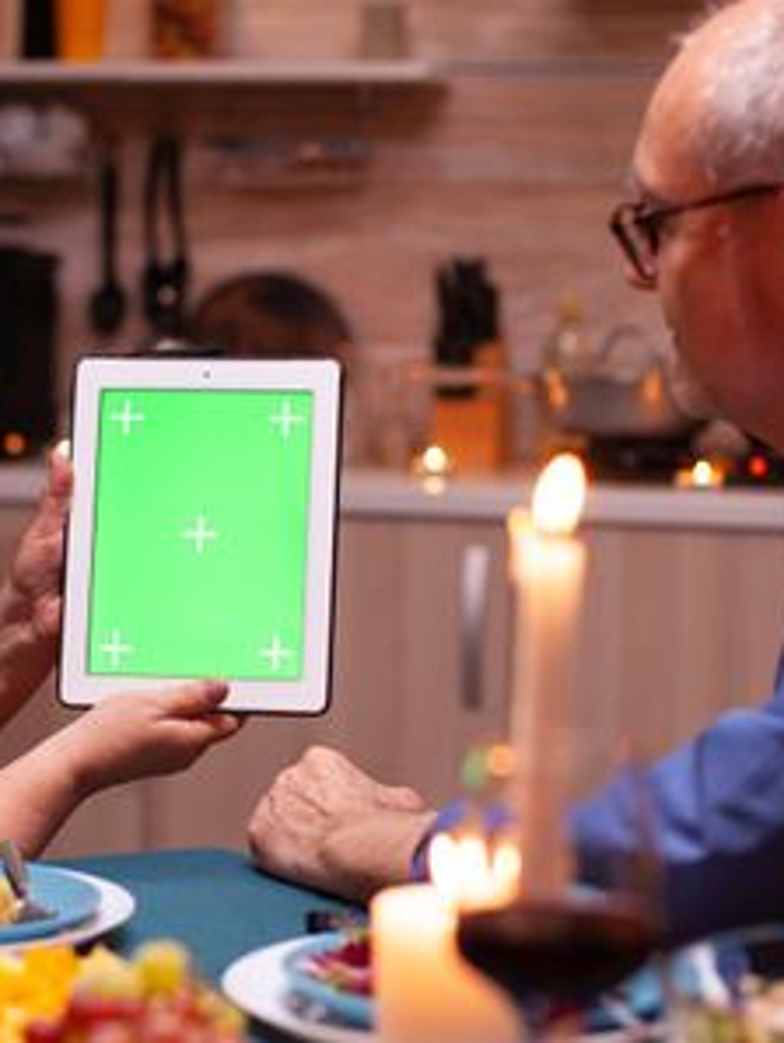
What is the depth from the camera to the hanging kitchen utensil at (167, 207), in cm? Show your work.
Edge pixels: (165, 132), (165, 338)
Actual size across the line of sight: about 40.7 cm
Size in pixels = 338 - 132 = 206 px
Focal length: about 2440 px
Distance from the camera = focal length * actual size / size in pixels = 2440 * 40.7 / 206 = 482.1 cm
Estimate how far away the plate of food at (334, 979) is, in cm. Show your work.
Edge pixels: (344, 929), (344, 1026)
Actual size across the line of sight: about 5.8 cm
Size in pixels = 1026 - 929 = 97 px
Distance from the camera = focal length * actual size / size in pixels = 2440 * 5.8 / 97 = 145.9 cm
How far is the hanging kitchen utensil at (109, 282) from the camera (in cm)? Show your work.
Edge pixels: (107, 143), (107, 341)
Actual size across the line of sight: about 39.5 cm
Size in pixels = 341 - 143 = 198 px
Distance from the camera = focal length * actual size / size in pixels = 2440 * 39.5 / 198 = 486.8 cm
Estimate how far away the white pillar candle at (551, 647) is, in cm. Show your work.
Edge pixels: (546, 462), (546, 891)
Actual size across the line of sight: about 18.3 cm
Size in pixels = 891 - 462 = 429 px
Distance from the camera = focal length * actual size / size in pixels = 2440 * 18.3 / 429 = 104.1 cm
